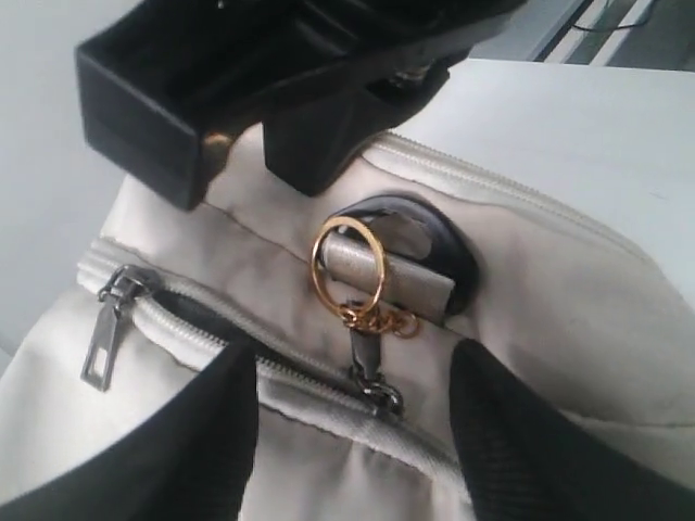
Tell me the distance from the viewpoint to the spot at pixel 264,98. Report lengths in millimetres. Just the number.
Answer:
87
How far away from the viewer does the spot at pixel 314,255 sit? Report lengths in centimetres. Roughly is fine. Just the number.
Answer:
16
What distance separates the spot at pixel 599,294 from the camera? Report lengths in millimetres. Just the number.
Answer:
128
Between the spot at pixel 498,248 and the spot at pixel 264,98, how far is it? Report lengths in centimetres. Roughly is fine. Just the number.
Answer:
8
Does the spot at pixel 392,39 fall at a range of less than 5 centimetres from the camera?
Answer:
No
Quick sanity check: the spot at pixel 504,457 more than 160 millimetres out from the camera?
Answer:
No
